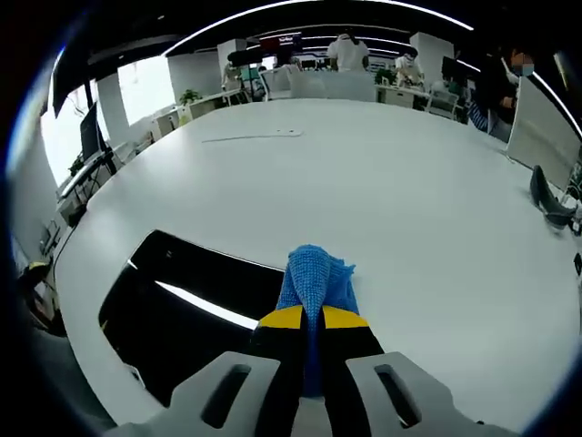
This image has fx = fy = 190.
Query: Taking pixel (316, 271) as the closer one, how much farther is pixel (255, 112)? (in cm)
Result: Pixel (255, 112) sits 62.3 cm further back.
Query: From where the camera stands, is pixel (216, 104) or pixel (256, 212) closer?
Result: Pixel (256, 212), by the look of it.
Query: For pixel (180, 94) and pixel (306, 123), which is farther from the camera?
Result: Pixel (180, 94) sits farther back.
Query: What depth would a depth sensor at the camera report for pixel (325, 259)? (in cm)
Result: Estimated at 11.9 cm.
